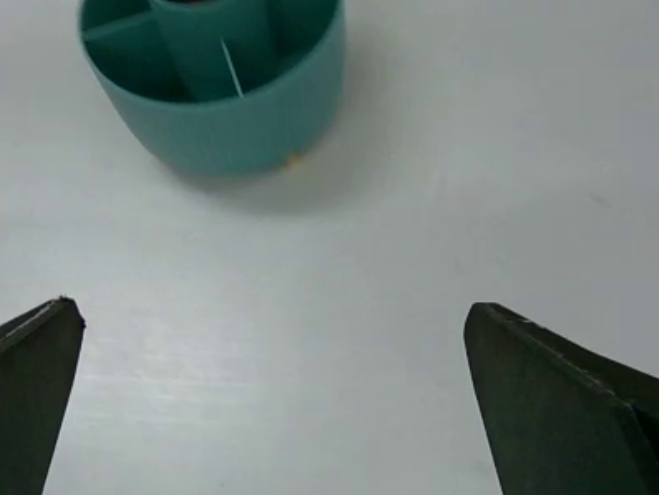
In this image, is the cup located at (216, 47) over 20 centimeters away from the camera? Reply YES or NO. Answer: YES
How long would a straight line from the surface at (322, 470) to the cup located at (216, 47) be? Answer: 22.9 centimeters
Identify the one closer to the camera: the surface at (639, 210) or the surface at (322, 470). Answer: The surface at (322, 470)
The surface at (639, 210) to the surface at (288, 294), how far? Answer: 21.0 centimeters
